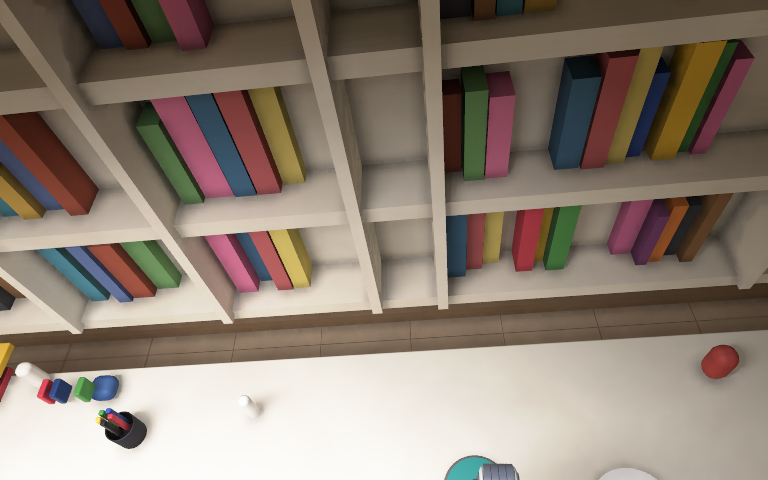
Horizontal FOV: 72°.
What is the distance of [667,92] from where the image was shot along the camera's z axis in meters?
1.145

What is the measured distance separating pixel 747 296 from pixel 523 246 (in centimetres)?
167.4

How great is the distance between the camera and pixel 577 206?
136.7 centimetres

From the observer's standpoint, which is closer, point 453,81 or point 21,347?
point 453,81

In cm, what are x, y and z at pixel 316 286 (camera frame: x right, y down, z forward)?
(-21.4, 14.7, 166.4)

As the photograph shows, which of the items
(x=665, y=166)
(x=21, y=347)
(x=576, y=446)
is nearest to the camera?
(x=665, y=166)

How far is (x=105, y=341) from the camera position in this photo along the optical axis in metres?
2.776

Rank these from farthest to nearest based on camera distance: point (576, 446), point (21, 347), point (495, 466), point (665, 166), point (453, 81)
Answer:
point (21, 347), point (576, 446), point (665, 166), point (453, 81), point (495, 466)

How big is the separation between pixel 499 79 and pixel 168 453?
1.435m

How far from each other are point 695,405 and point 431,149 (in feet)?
3.741

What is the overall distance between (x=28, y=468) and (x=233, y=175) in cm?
119.4

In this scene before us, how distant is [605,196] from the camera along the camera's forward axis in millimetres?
1239

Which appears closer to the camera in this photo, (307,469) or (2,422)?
(307,469)

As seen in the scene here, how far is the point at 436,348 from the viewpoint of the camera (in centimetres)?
254.3

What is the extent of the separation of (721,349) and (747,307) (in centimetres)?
126.3

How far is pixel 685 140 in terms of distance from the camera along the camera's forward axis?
123.3 cm

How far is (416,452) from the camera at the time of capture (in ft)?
5.033

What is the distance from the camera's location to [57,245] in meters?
1.362

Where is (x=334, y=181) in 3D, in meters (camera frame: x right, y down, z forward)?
(-0.125, -0.148, 1.332)

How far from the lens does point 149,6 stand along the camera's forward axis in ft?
3.171

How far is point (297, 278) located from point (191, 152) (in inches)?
21.56

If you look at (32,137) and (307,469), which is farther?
(307,469)

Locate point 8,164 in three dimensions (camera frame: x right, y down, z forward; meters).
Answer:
(-0.893, -0.179, 1.250)
